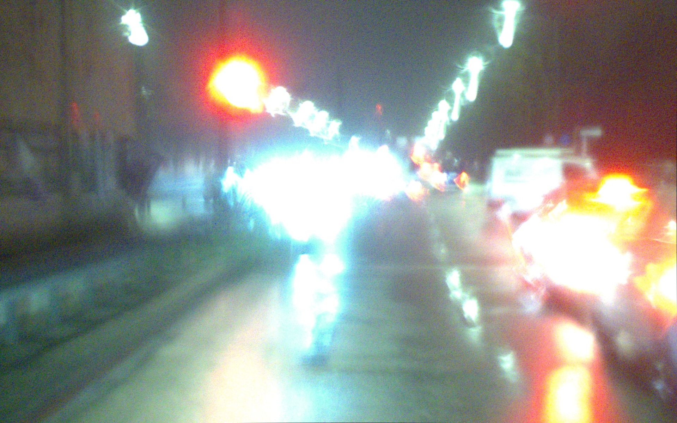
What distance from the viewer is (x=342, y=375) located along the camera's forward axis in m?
9.18

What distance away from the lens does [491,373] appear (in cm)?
927

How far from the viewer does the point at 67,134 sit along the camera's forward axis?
13.2 metres

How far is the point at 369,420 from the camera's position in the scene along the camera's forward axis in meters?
7.50

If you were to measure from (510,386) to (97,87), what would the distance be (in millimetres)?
7783

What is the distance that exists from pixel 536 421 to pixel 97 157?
827 cm

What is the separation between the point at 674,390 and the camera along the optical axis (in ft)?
26.7

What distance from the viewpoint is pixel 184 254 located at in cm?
1915

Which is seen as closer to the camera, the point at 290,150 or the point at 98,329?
the point at 98,329

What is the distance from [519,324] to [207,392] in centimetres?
482

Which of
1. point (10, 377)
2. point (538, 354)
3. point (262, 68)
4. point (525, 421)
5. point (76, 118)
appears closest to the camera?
point (525, 421)

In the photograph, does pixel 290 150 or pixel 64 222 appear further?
pixel 290 150

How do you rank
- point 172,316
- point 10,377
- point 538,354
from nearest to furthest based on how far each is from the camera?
point 10,377, point 538,354, point 172,316

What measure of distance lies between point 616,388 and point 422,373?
1.55 m

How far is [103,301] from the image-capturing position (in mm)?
12613

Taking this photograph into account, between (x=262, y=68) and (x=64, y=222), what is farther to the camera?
(x=262, y=68)

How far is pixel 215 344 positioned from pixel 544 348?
2.95 metres

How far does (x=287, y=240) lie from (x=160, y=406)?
1558 centimetres

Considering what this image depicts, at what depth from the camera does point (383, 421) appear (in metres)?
7.59

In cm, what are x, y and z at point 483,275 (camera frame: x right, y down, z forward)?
(218, 101, 1788)

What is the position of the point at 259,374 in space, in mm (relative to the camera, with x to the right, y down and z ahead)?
(-589, 1279, 9314)

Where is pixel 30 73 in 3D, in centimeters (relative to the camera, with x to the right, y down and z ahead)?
(-303, -132, 1197)

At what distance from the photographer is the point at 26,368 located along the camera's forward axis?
28.5 feet
